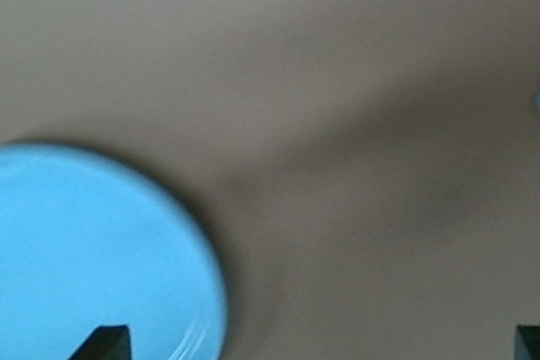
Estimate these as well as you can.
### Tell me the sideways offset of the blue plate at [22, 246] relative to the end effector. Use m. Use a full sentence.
With respect to the gripper tips, the lateral displacement of the blue plate at [22, 246] is 0.186 m to the left.

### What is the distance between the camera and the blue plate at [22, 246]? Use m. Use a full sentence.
The blue plate at [22, 246] lies at roughly 0.370 m from the camera.

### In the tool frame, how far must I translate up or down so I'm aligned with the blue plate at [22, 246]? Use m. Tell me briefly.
You'd move 0.043 m down.

